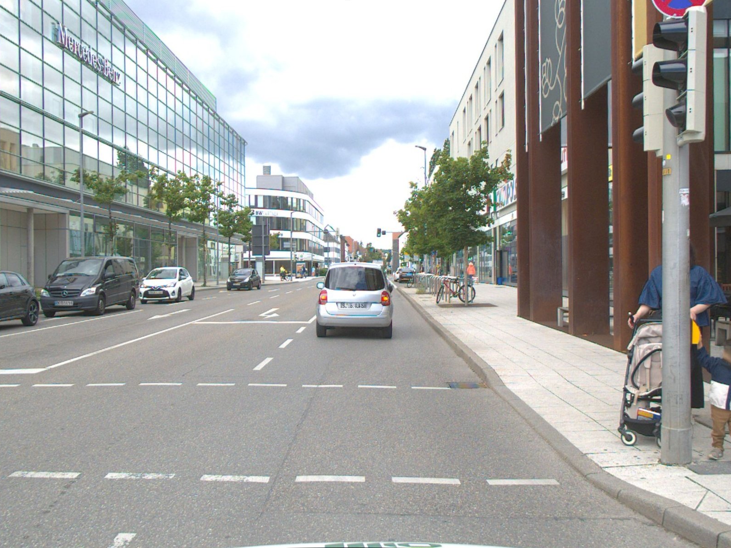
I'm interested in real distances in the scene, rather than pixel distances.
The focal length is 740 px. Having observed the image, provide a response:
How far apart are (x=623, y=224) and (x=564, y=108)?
5420 mm

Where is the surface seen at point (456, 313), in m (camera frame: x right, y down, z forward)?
(2.60, 1.07, 21.25)

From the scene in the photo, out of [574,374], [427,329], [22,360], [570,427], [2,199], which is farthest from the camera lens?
[2,199]

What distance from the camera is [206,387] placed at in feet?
29.6

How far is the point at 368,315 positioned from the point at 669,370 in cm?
917

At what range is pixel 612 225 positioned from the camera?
1481 cm

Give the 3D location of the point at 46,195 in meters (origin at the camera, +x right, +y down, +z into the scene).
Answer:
(-14.92, -3.50, 34.14)

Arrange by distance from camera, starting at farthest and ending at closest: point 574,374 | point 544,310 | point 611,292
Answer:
point 544,310 → point 611,292 → point 574,374

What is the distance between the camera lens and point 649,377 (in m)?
6.57

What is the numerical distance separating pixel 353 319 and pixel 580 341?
4.43 m

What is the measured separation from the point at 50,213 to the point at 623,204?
35177 mm

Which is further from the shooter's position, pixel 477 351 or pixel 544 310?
pixel 544 310

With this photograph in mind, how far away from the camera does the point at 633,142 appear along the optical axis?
1246cm

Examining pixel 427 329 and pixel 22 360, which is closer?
pixel 22 360

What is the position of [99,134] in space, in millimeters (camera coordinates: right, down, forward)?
(-15784, -7886, 43352)

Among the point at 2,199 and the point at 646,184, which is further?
the point at 2,199

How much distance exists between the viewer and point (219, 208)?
63.4 meters

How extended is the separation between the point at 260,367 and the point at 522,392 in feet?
12.9

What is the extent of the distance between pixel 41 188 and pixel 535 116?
90.3ft

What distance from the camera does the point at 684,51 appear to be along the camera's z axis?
549 centimetres

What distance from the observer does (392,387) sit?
9275mm

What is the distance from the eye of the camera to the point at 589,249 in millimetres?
15298

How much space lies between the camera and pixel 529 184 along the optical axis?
20462 mm
